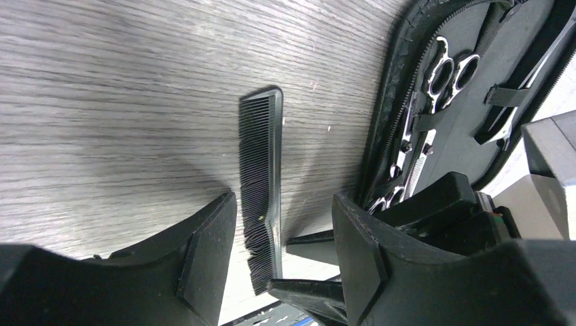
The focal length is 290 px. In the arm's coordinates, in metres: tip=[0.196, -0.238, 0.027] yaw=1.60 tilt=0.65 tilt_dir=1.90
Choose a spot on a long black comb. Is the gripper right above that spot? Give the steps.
Long black comb: at (261, 104)
Going straight down, the gripper lands at: (265, 183)
Offset right in the picture ≈ -0.001 m
Offset up in the picture ≈ 0.048 m
Picture right, in the arm's axes = (cos(yaw), sin(yaw)) = (cos(1.60), sin(1.60)) = (-0.029, 1.000)
Picture up, in the arm's axes = (-sin(yaw), cos(yaw)) = (-1.000, -0.029)
Move = offset right × picture right + offset up × picture up = -0.001 × (-0.029, 1.000) + 0.048 × (-1.000, -0.029) = (-0.048, -0.002) m
New position = tip + move = (0.196, -0.238) + (-0.048, -0.002) = (0.148, -0.240) m
Length of the move = √((-0.048)² + (-0.002)²) = 0.048 m
Lined up (within 0.02 m)? 0.048 ≥ 0.02, so no
